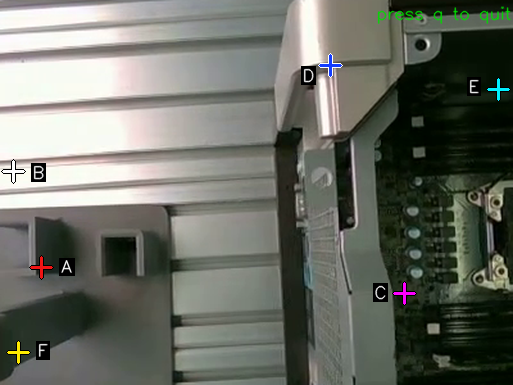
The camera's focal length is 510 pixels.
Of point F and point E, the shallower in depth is point F.
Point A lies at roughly 323 millimeters from the camera.
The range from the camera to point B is 366 millimeters.
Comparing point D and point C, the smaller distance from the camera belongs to point D.
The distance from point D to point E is 169 millimeters.
